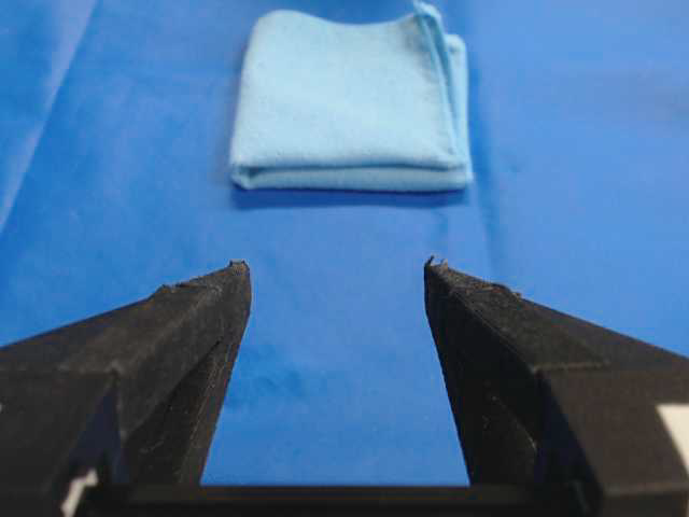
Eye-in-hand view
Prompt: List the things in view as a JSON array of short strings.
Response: ["folded light blue cloth", "blue covering", "two black gripper fingers"]

Prompt: In this picture, how far from the camera is the spot at pixel (600, 285), in centimetres? Round it. Use a full sentence.
Response: From the lens, the spot at pixel (600, 285) is about 36 centimetres away.

Prompt: Determine whether the spot at pixel (462, 99) is positioned farther from the camera than the spot at pixel (321, 259).
Response: Yes

Prompt: Camera-to-towel at pixel (351, 102) range, in centimetres? Round it. Use a full sentence.
Response: The distance from the camera to the towel at pixel (351, 102) is 44 centimetres.

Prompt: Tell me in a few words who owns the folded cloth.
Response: Can't tell from the photo.

Prompt: What is the direct line distance between the towel at pixel (351, 102) and the spot at pixel (441, 194), in centimetres? Round it. Use a full sentence.
Response: Taking depth into account, the towel at pixel (351, 102) and the spot at pixel (441, 194) are 9 centimetres apart.

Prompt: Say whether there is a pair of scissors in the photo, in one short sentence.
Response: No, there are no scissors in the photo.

